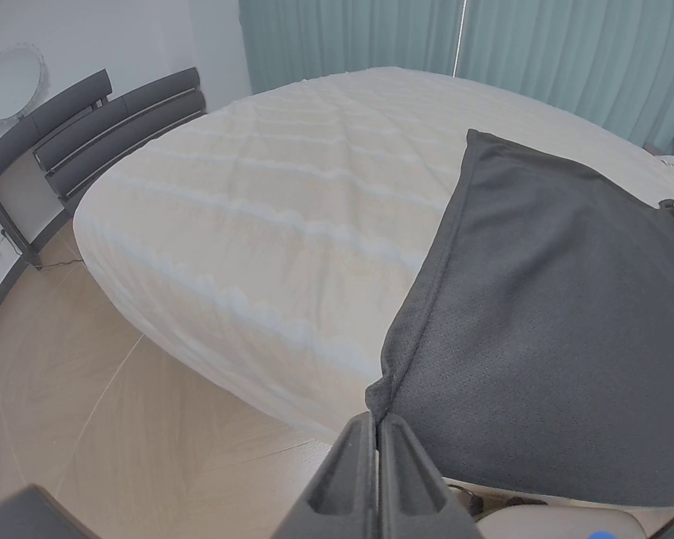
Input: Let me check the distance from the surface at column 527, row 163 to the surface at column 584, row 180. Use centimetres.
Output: 8.4 cm
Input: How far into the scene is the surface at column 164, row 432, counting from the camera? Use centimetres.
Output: 47.1 cm
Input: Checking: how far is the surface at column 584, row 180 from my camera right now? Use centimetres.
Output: 20.3 cm
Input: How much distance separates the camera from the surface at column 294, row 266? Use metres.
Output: 0.166 m
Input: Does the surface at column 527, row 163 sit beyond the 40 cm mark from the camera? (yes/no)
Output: no
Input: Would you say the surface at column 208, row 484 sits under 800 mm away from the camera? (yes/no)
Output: yes
